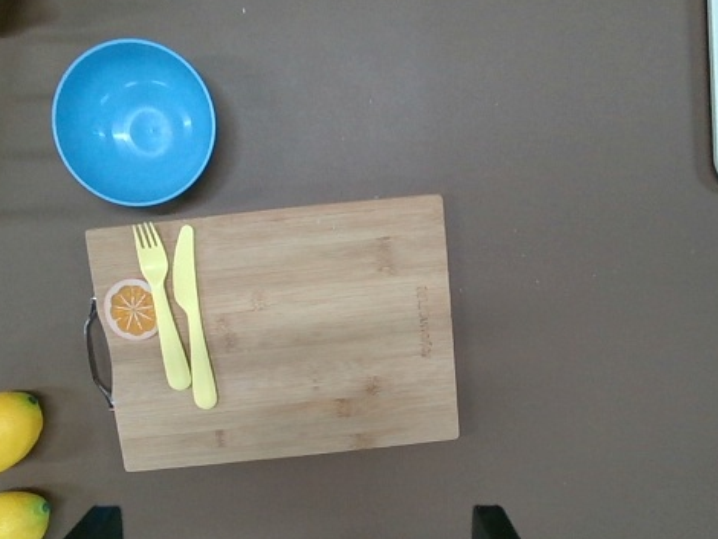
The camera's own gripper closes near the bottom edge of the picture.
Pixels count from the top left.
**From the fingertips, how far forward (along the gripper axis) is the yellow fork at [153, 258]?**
Roughly 38.1 centimeters.

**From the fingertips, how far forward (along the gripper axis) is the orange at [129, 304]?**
Roughly 38.4 centimeters.

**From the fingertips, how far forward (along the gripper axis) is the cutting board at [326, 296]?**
Roughly 39.3 centimeters.

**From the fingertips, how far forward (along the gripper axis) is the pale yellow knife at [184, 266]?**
Roughly 38.4 centimeters.

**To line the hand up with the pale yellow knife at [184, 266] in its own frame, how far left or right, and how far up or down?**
You'd move 13.0 centimeters to the left and 5.5 centimeters up.

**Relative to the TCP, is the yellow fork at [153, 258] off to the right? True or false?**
False.

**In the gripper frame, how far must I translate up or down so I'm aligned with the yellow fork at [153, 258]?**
The TCP, moving up or down in the tool frame to center on the yellow fork at [153, 258], needs to go 6.2 centimeters up.

